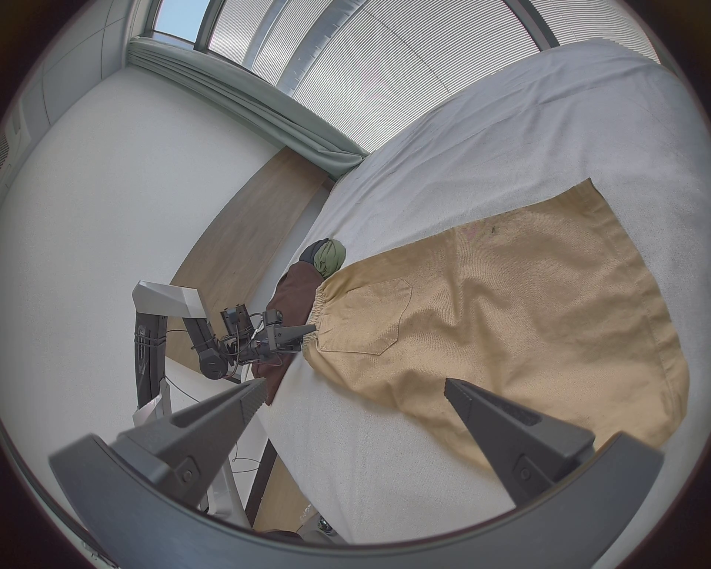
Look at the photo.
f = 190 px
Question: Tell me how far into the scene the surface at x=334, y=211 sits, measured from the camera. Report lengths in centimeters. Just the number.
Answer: 85.4

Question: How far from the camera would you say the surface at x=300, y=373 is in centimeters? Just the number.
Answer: 39.1

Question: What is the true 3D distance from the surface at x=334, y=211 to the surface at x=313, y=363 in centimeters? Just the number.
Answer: 72.6

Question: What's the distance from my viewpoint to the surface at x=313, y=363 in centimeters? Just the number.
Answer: 30.2

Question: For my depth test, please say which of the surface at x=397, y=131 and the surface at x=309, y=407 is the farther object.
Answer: surface at x=397, y=131

